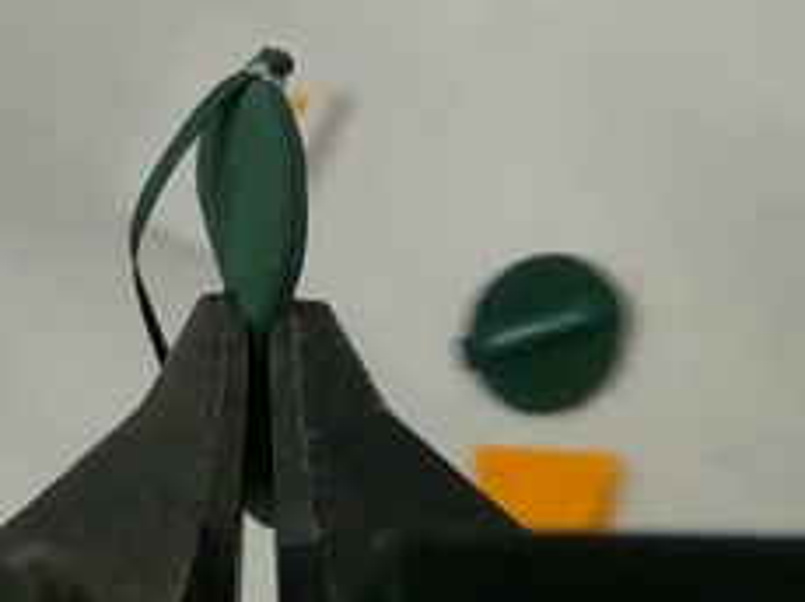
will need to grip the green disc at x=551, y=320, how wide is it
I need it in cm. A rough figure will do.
roughly 5 cm
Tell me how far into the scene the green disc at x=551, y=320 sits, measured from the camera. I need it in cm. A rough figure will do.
About 43 cm from the camera.
